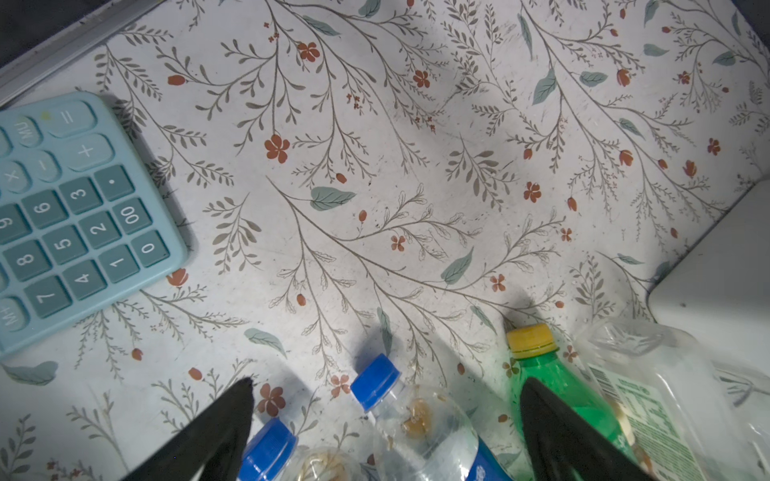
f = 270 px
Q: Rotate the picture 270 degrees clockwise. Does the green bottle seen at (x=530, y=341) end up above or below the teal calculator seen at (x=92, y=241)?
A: above
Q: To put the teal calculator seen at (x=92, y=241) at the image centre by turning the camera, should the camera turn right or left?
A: left
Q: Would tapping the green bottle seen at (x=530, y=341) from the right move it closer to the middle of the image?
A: yes
